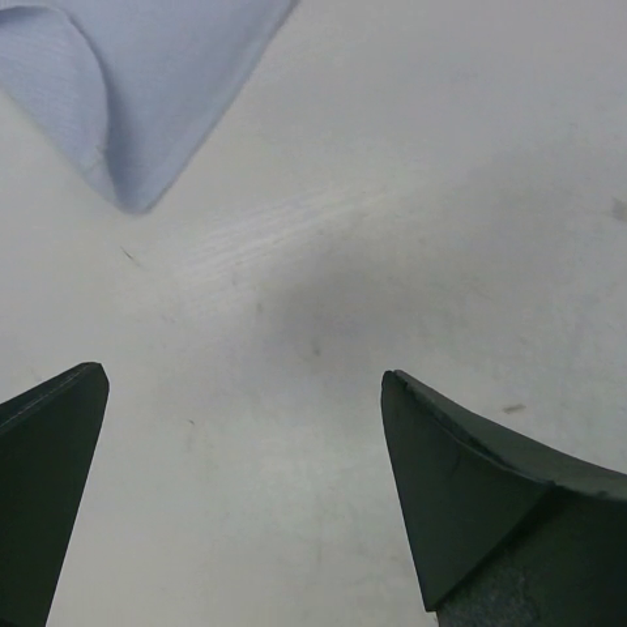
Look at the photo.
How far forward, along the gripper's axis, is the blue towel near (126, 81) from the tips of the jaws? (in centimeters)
22.9cm or so.
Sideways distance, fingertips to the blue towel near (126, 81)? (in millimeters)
80mm left, approximately.
